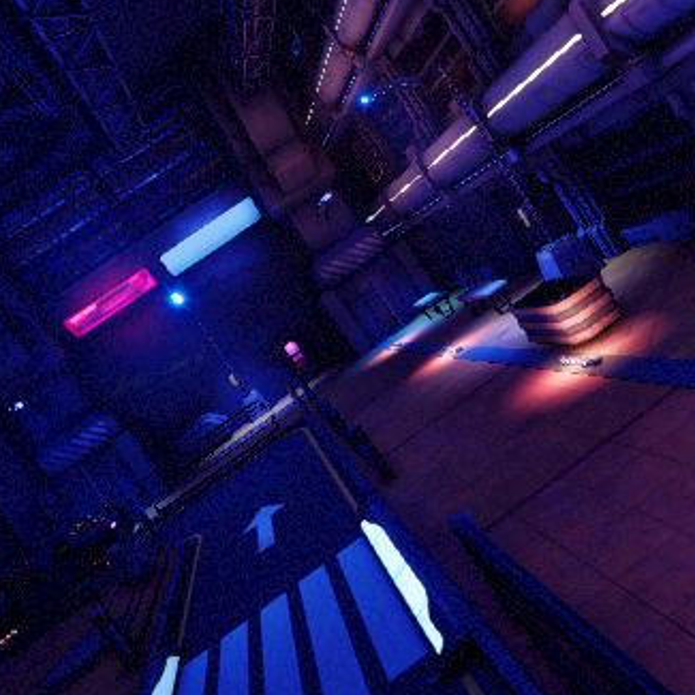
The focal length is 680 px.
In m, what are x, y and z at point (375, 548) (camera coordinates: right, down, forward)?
(0.37, 2.80, 9.58)

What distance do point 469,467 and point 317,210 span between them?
61.1 ft

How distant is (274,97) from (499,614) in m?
22.3

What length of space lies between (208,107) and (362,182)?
7786 millimetres

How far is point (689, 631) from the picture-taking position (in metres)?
4.77

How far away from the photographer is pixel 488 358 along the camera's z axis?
14431 millimetres

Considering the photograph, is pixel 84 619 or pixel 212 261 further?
pixel 212 261

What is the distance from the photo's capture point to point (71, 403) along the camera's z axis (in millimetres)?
25592

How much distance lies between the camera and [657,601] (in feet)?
17.1

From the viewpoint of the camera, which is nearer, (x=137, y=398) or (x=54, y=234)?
(x=54, y=234)

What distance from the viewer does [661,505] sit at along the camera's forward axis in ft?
20.5

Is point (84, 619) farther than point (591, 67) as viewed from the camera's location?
Yes

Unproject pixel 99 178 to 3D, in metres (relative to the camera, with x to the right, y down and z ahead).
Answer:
(-9.47, -6.43, 25.58)

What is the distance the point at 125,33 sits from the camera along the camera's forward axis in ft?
66.1

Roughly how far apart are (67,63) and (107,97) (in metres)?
2.27

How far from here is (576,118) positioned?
512 inches

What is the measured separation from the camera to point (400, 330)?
85.7 ft

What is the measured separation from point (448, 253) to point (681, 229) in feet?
41.5

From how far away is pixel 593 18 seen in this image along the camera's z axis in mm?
10448

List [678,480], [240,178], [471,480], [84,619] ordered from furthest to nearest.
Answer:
[240,178] → [84,619] → [471,480] → [678,480]

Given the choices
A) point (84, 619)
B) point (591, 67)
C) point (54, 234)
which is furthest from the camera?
point (54, 234)

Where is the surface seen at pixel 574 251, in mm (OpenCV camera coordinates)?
(5011, -2148, 15436)

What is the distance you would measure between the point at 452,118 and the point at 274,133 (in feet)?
28.2
